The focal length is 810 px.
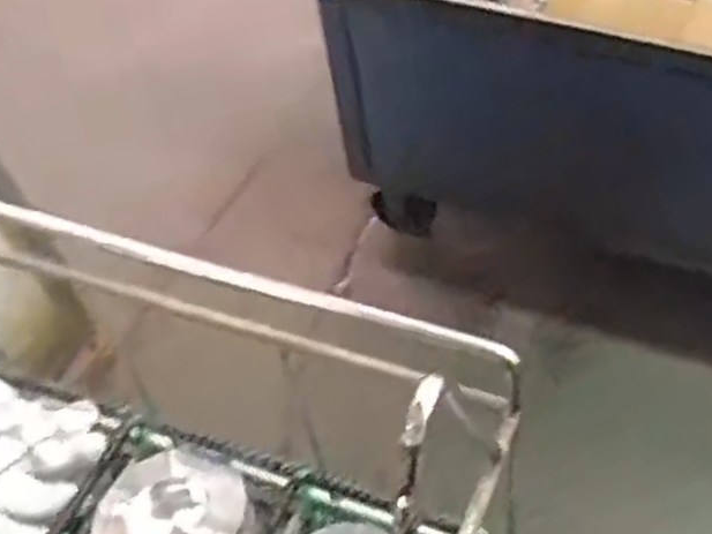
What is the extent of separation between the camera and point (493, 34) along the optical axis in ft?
4.439

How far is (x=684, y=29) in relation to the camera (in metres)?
1.690

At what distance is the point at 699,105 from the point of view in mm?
1305

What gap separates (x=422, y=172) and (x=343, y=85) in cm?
23.6

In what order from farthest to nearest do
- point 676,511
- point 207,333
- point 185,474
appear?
point 207,333
point 676,511
point 185,474

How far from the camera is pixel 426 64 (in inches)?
56.95

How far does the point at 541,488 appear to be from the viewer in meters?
1.585

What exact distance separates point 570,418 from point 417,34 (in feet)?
2.479

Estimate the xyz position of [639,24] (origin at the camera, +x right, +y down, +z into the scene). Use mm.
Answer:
(655, -562, 1767)

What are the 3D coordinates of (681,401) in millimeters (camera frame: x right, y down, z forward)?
(560, 234, 1342)

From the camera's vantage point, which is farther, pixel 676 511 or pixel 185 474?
pixel 676 511

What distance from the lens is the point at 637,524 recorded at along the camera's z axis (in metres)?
1.428

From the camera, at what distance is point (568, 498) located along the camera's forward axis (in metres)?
1.551

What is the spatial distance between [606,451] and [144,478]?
3.224ft

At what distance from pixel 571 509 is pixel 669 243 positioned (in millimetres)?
550

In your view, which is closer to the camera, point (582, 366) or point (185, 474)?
point (185, 474)

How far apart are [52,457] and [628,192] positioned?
3.709ft

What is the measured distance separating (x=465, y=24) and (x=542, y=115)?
22.7 centimetres

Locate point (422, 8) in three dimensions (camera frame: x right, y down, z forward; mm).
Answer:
(116, -443, 1367)

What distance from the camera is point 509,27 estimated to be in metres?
1.331

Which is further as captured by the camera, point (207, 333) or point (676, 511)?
point (207, 333)

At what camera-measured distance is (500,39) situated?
53.70 inches

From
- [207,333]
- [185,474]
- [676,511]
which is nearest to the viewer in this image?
[185,474]
